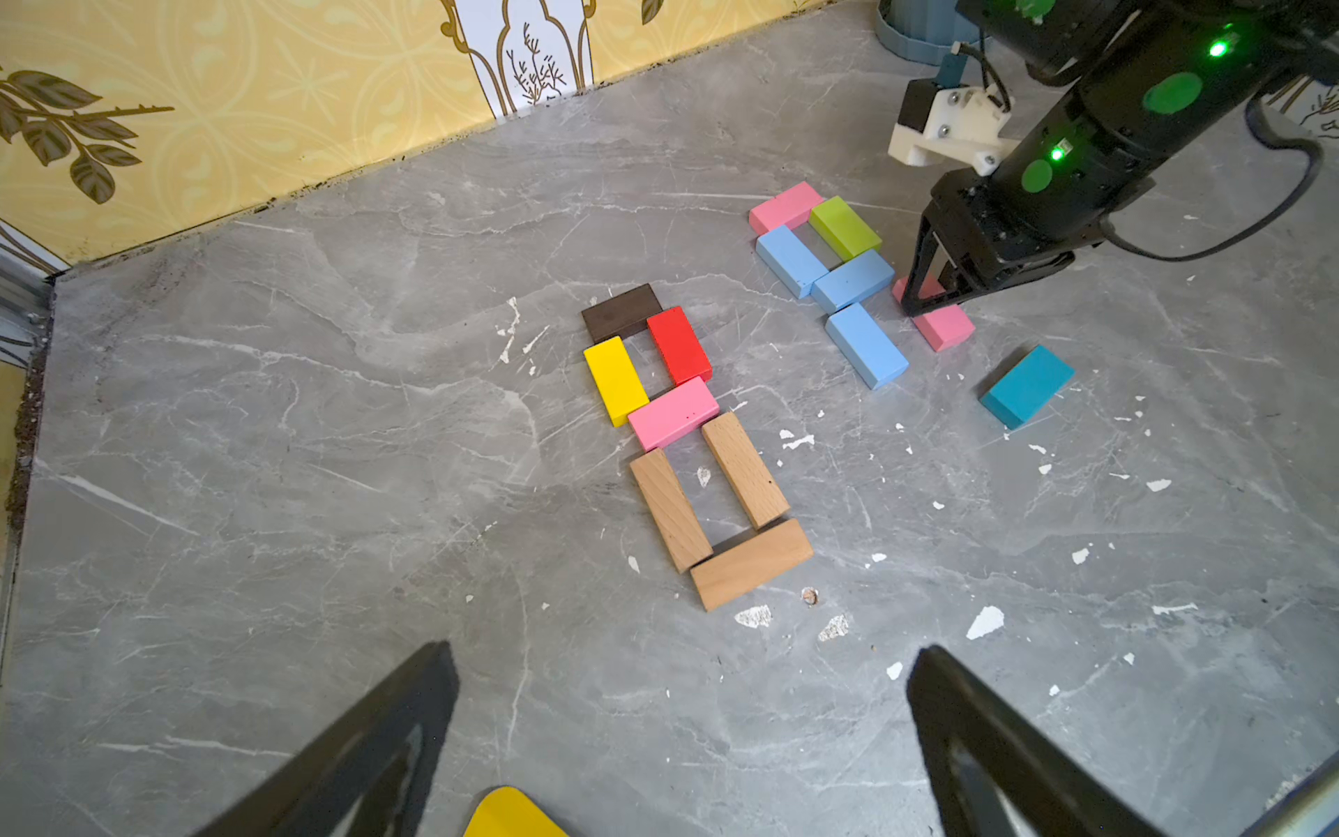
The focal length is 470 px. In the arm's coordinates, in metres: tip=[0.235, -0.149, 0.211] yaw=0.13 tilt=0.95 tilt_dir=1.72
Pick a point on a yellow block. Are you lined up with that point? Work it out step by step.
Yellow block: at (607, 356)
Spot straight below the gripper: (685, 665)
Gap right in the image ≈ -0.054 m
Gap up in the image ≈ 0.193 m
Image right, in the arm's axes = (cos(yaw), sin(yaw)) = (cos(0.13), sin(0.13)) = (0.992, 0.130)
Image up, in the arm's axes = (-sin(yaw), cos(yaw)) = (-0.130, 0.992)
Move = gap right × image right + gap up × image up = -0.054 × (0.992, 0.130) + 0.193 × (-0.130, 0.992) = (-0.079, 0.184) m
Target = tip + move = (0.235, -0.149) + (-0.079, 0.184) = (0.156, 0.035) m
Length of the move = √((-0.079)² + 0.184²) = 0.200 m
Lined up (within 0.02 m)? 0.200 ≥ 0.02, so no
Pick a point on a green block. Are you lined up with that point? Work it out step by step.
Green block: at (834, 219)
Spot straight below the gripper: (685, 665)
Gap right in the image ≈ 0.131 m
Gap up in the image ≈ 0.311 m
Image right, in the arm's axes = (cos(yaw), sin(yaw)) = (cos(0.13), sin(0.13)) = (0.992, 0.130)
Image up, in the arm's axes = (-sin(yaw), cos(yaw)) = (-0.130, 0.992)
Move = gap right × image right + gap up × image up = 0.131 × (0.992, 0.130) + 0.311 × (-0.130, 0.992) = (0.090, 0.326) m
Target = tip + move = (0.235, -0.149) + (0.090, 0.326) = (0.325, 0.177) m
Length of the move = √(0.090² + 0.326²) = 0.338 m
Lined up (within 0.02 m)? 0.338 ≥ 0.02, so no
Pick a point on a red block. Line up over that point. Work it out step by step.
Red block: at (676, 341)
Spot straight below the gripper: (685, 665)
Gap right in the image ≈ -0.003 m
Gap up in the image ≈ 0.203 m
Image right, in the arm's axes = (cos(yaw), sin(yaw)) = (cos(0.13), sin(0.13)) = (0.992, 0.130)
Image up, in the arm's axes = (-sin(yaw), cos(yaw)) = (-0.130, 0.992)
Move = gap right × image right + gap up × image up = -0.003 × (0.992, 0.130) + 0.203 × (-0.130, 0.992) = (-0.029, 0.201) m
Target = tip + move = (0.235, -0.149) + (-0.029, 0.201) = (0.206, 0.052) m
Length of the move = √((-0.029)² + 0.201²) = 0.203 m
Lined up to begin with (within 0.02 m)? 0.203 ≥ 0.02, so no
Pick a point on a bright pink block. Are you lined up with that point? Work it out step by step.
Bright pink block: at (946, 326)
Spot straight below the gripper: (685, 665)
Gap right in the image ≈ 0.197 m
Gap up in the image ≈ 0.206 m
Image right, in the arm's axes = (cos(yaw), sin(yaw)) = (cos(0.13), sin(0.13)) = (0.992, 0.130)
Image up, in the arm's axes = (-sin(yaw), cos(yaw)) = (-0.130, 0.992)
Move = gap right × image right + gap up × image up = 0.197 × (0.992, 0.130) + 0.206 × (-0.130, 0.992) = (0.169, 0.230) m
Target = tip + move = (0.235, -0.149) + (0.169, 0.230) = (0.404, 0.081) m
Length of the move = √(0.169² + 0.230²) = 0.285 m
Lined up (within 0.02 m)? 0.285 ≥ 0.02, so no
